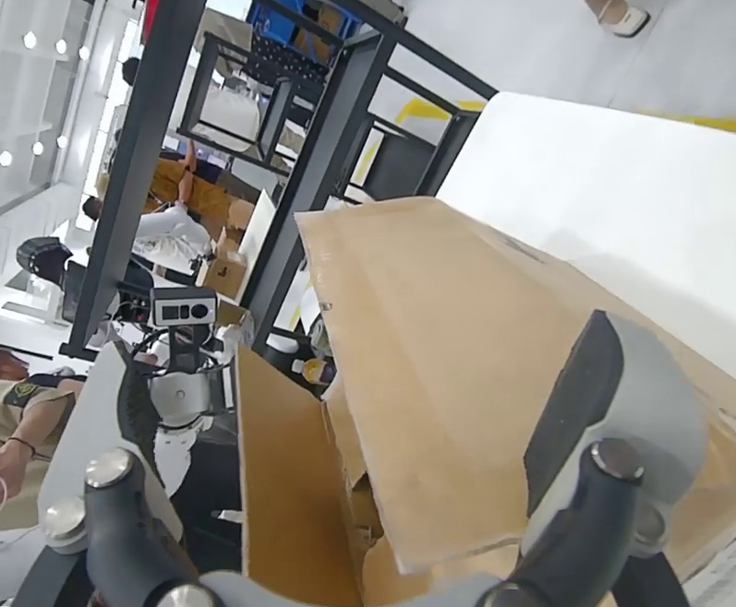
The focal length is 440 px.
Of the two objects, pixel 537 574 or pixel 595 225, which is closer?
pixel 537 574

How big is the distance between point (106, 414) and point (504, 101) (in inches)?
26.24

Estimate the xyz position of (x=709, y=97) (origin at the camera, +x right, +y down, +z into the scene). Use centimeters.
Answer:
(81.4, -48.7, 99.5)

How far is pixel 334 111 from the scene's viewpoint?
91.1cm

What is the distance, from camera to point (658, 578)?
0.234 feet

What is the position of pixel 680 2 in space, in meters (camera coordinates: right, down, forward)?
(0.859, -0.827, 1.130)

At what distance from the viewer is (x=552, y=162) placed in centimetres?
50.3

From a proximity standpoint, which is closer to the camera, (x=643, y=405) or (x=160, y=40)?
(x=643, y=405)

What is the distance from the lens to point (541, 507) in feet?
0.258

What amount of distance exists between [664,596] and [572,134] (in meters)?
0.511

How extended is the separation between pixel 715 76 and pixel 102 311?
1489 millimetres

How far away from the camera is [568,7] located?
1.546 meters

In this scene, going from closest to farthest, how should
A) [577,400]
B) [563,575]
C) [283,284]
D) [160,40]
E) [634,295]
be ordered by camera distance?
[563,575], [577,400], [634,295], [160,40], [283,284]

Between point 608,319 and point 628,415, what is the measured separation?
0.077 feet

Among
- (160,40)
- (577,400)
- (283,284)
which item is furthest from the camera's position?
(283,284)

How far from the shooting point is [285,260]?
0.859 meters

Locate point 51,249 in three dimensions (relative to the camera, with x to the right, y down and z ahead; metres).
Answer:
(-1.095, -0.177, 1.517)

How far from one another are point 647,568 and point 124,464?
9.2 cm

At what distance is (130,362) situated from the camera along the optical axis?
0.351ft

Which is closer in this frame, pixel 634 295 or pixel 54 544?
pixel 54 544

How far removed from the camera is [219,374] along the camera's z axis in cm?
43.4

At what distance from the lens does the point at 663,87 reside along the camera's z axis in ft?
3.681

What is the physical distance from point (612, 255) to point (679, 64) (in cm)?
108.4
